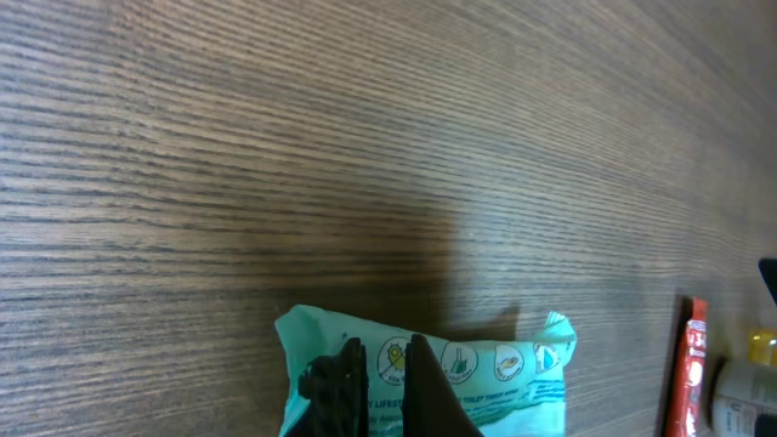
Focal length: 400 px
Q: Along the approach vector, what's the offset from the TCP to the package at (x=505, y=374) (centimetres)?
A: 2.2 centimetres from the fingertips.
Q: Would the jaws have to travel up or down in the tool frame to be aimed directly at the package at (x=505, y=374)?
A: You'd move down.
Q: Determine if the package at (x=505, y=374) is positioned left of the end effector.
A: no
